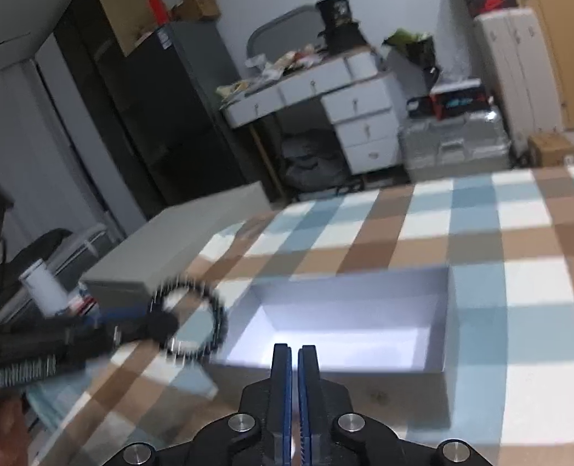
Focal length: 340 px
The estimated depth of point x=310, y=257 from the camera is 0.45 meters.
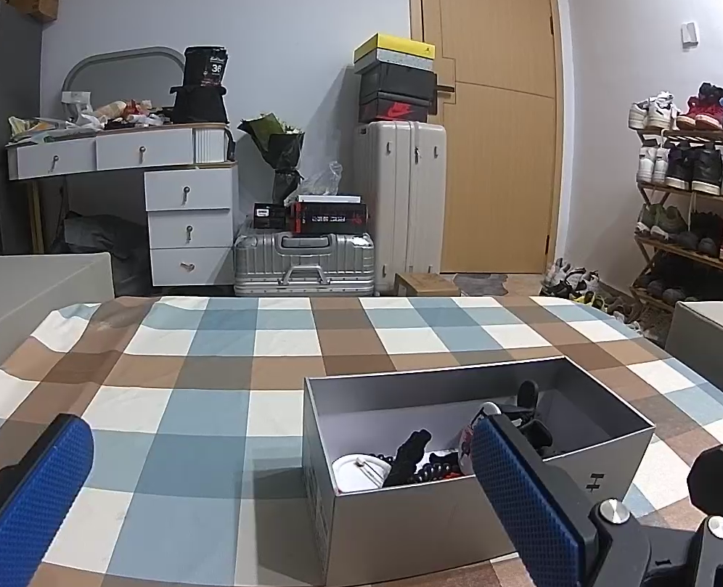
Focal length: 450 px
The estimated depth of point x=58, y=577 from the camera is 0.14 meters.
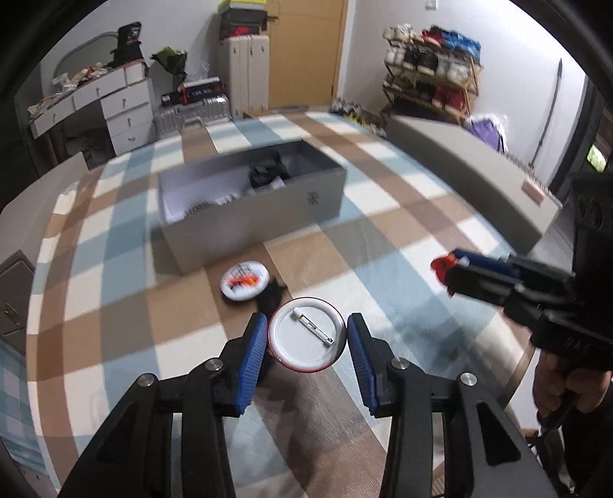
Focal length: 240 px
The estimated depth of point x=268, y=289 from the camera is 0.19 meters.
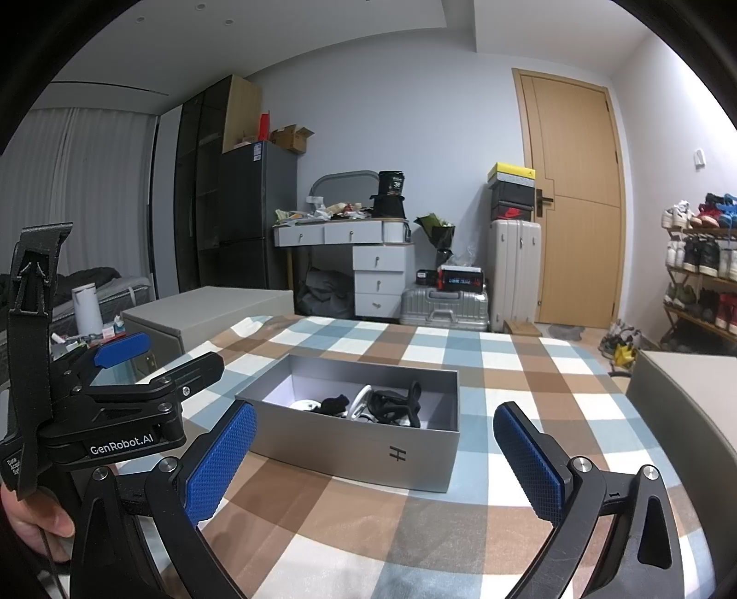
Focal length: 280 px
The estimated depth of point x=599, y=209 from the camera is 1.57 meters.
